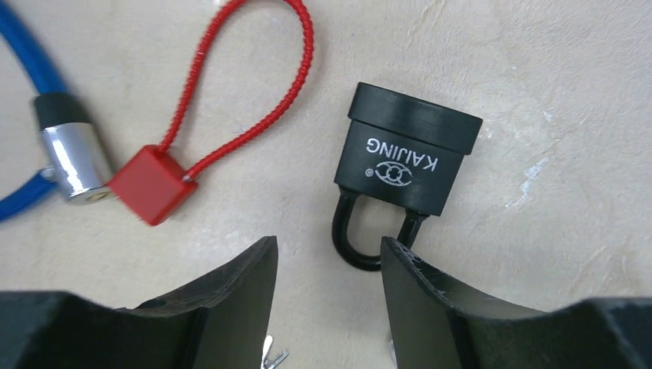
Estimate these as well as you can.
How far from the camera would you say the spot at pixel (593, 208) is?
around 162 mm
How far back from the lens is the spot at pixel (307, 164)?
around 179 mm
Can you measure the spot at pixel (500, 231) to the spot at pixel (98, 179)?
around 212 mm
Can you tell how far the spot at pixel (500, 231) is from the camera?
around 170 mm
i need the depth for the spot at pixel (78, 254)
around 209 mm
